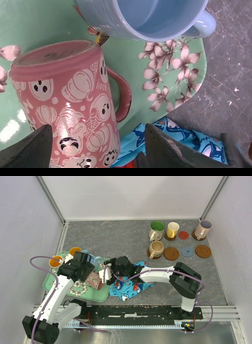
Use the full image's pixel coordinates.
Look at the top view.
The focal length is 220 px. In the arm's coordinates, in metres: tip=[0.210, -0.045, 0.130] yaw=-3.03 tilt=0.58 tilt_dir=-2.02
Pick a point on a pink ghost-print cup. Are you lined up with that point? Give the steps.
Pink ghost-print cup: pixel (70, 106)
Going straight down, the gripper lands at: (84, 110)
Offset right in the picture ≈ -0.011 m
Offset up in the picture ≈ 0.005 m
Picture right, in the arm's axes = (cos(yaw), sin(yaw)) = (cos(-3.03), sin(-3.03)) = (-0.994, -0.111)
Picture up, in the arm's axes = (-sin(yaw), cos(yaw)) = (0.111, -0.994)
Move = offset right × picture right + offset up × picture up = -0.011 × (-0.994, -0.111) + 0.005 × (0.111, -0.994) = (0.011, -0.004) m
New position = tip + move = (0.210, -0.045) + (0.011, -0.004) = (0.221, -0.049) m
Distance to move = √(0.011² + (-0.004)²) = 0.012 m
Lined up (within 0.02 m)? 0.012 < 0.02, so yes
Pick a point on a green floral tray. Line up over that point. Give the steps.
Green floral tray: pixel (35, 12)
Going straight down, the gripper lands at: (84, 110)
Offset right in the picture ≈ -0.025 m
Offset up in the picture ≈ 0.075 m
Picture right, in the arm's axes = (cos(yaw), sin(yaw)) = (cos(-3.03), sin(-3.03)) = (-0.994, -0.111)
Picture up, in the arm's axes = (-sin(yaw), cos(yaw)) = (0.111, -0.994)
Move = offset right × picture right + offset up × picture up = -0.025 × (-0.994, -0.111) + 0.075 × (0.111, -0.994) = (0.033, -0.072) m
New position = tip + move = (0.210, -0.045) + (0.033, -0.072) = (0.243, -0.117) m
Distance to move = √(0.033² + (-0.072)²) = 0.079 m
Already lined up (within 0.02 m)? 0.079 ≥ 0.02, so no
